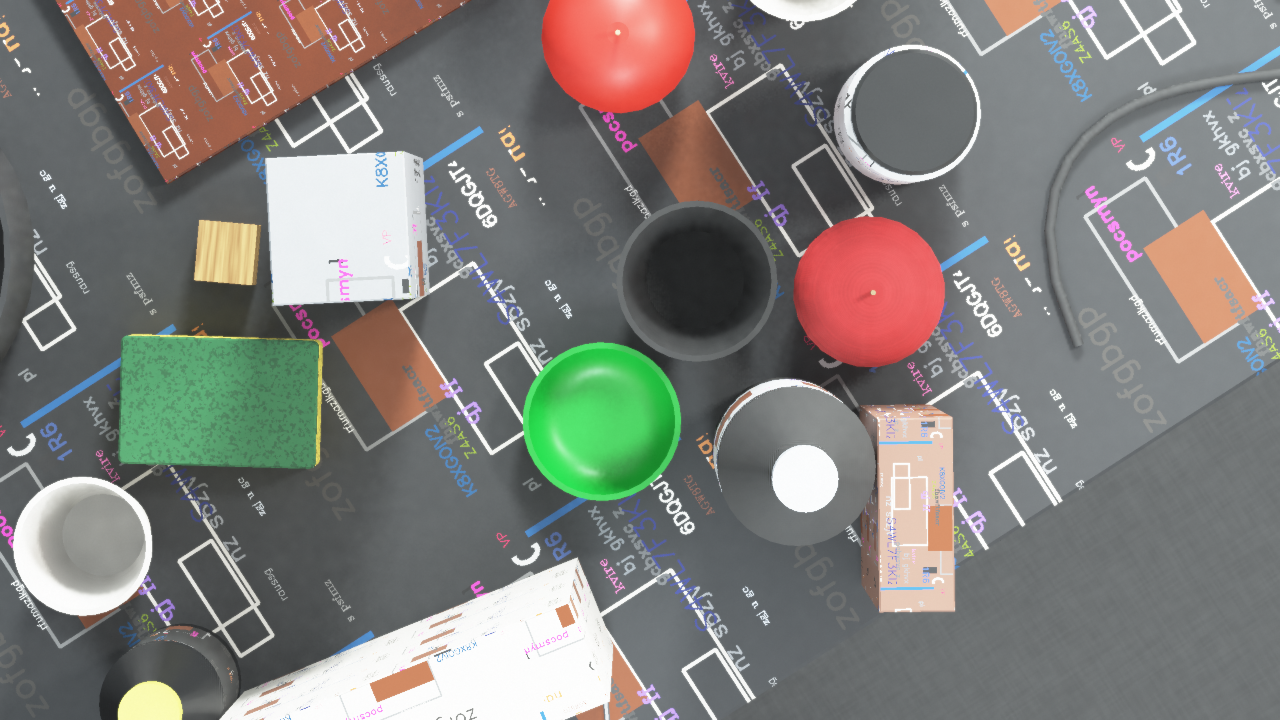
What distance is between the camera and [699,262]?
2.412 metres

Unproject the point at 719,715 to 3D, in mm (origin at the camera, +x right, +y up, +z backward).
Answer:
(42, -186, -2422)

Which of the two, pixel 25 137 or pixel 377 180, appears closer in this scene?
pixel 377 180

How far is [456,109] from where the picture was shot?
241.4cm

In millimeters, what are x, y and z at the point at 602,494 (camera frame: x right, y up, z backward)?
(-19, -70, -2398)

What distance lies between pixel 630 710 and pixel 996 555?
819 mm

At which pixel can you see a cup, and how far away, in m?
(83,546), 2.416 m

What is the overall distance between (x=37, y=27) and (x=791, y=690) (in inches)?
38.56

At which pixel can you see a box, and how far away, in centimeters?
(347, 228), 222.0 centimeters

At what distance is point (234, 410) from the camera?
238.3cm

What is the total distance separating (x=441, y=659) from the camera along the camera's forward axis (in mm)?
2128

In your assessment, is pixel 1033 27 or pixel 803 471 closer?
pixel 803 471

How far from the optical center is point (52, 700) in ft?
7.947

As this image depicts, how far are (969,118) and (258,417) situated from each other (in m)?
0.404

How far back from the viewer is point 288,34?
240.2cm

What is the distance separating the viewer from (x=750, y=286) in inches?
94.23

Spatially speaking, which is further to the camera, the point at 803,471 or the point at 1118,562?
the point at 1118,562

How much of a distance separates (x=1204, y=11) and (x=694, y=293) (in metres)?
0.303

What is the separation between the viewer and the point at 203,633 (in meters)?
2.394
